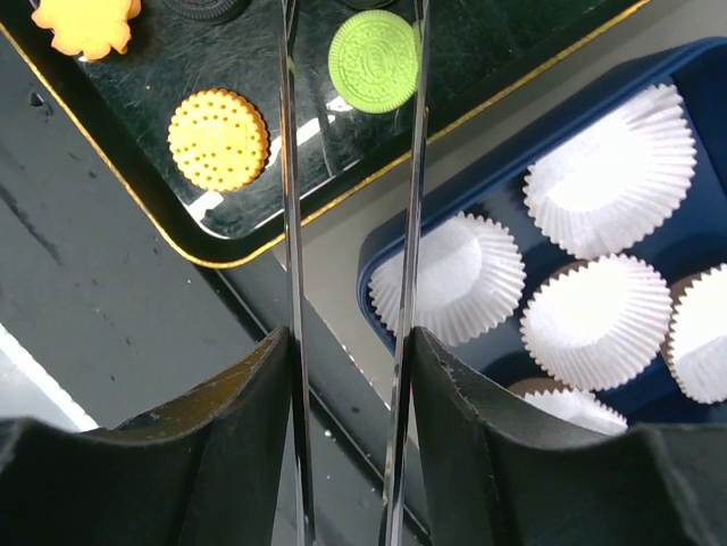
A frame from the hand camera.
<question>If this photo were rotated 360 degrees, which side would the paper cup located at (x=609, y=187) be on, right or left?</question>
<answer>right</answer>
<question>Reading the camera's view from left to right, is the gripper reached before the paper cup?</question>
<answer>yes</answer>
<question>To set a cup down as far from the blue tray located at (x=687, y=245) as possible, which side of the image should it go on, left or right?</question>
<answer>left</answer>
